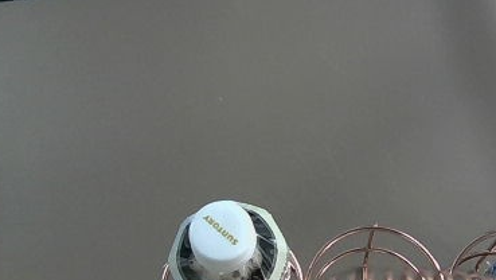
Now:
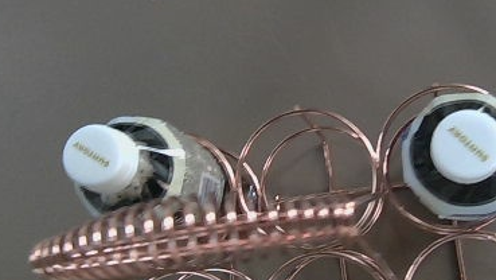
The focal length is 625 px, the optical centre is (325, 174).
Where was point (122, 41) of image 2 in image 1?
[181, 130]
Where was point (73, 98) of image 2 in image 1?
[118, 175]
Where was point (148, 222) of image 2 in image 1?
out of view
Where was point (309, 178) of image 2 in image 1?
out of view
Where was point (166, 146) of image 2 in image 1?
[271, 235]
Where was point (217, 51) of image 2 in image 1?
[273, 159]
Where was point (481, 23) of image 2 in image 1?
out of view
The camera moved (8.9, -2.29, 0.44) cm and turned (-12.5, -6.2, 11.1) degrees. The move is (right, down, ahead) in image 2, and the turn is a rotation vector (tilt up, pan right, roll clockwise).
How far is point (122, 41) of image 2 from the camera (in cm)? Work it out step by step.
In image 1: (181, 130)
Lens distortion: small
Corrected for the turn = (181, 130) rotated by (12.5, 6.2, -11.1) degrees = (228, 15)
Disparity in x = 228 - 122 = 106 px
Pixels from centre = 228 - 325 = -97 px
Depth = (focal length · move right - pixels from centre · move ahead) / disparity = (625 · 8.9 - (-97) · 0.44) / 106 = (5562.5 - (-42.68)) / 106 = 5605.18 / 106 = 52.9 cm
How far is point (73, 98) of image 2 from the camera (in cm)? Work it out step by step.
In image 1: (118, 175)
Lens distortion: small
Corrected for the turn = (118, 175) rotated by (12.5, 6.2, -11.1) degrees = (179, 73)
Disparity in x = 179 - 73 = 106 px
Pixels from centre = 179 - 325 = -146 px
Depth = (focal length · move right - pixels from centre · move ahead) / disparity = (625 · 8.9 - (-146) · 0.44) / 106 = (5562.5 - (-64.24)) / 106 = 5626.74 / 106 = 53.1 cm
